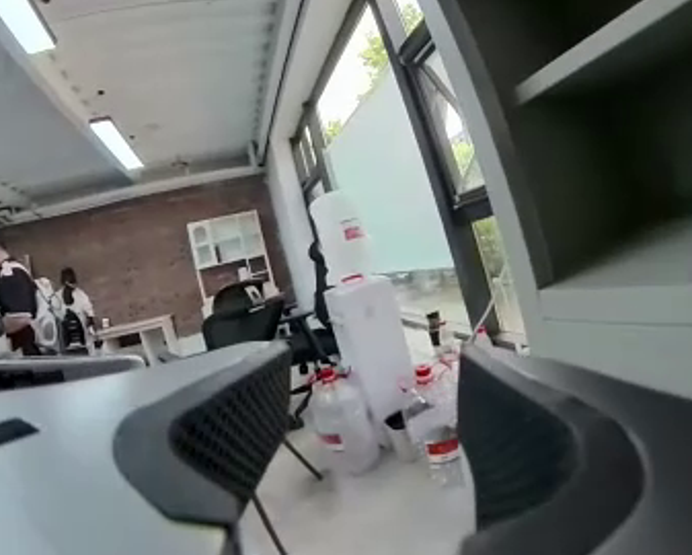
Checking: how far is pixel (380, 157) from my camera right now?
1.93 m
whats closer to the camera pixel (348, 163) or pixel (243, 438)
Pixel (243, 438)
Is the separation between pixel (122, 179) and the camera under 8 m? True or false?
True
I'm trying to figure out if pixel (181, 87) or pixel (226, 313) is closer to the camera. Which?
Pixel (226, 313)
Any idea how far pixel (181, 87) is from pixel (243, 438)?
3.27 m
